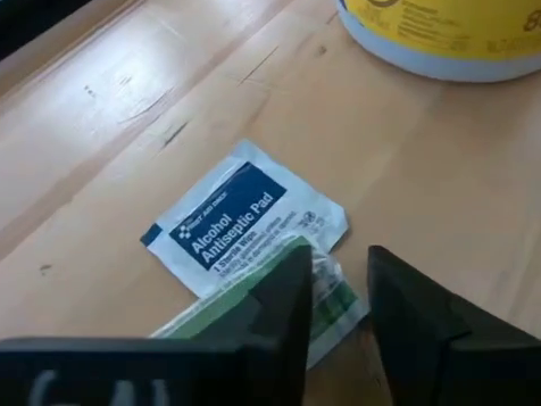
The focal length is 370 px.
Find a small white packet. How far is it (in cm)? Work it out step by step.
Location: (251, 205)
Opposite edges: (190, 288), (299, 179)
Apparent span = sqrt((299 - 190)^2 + (288 - 179)^2) = 154 px
Physical span: about 4.8 cm
Depth = focal length * physical span / apparent span = 370 * 4.8 / 154 = 11.5 cm
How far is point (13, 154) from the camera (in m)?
0.14
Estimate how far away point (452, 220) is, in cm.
11.0
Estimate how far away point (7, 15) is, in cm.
17.1
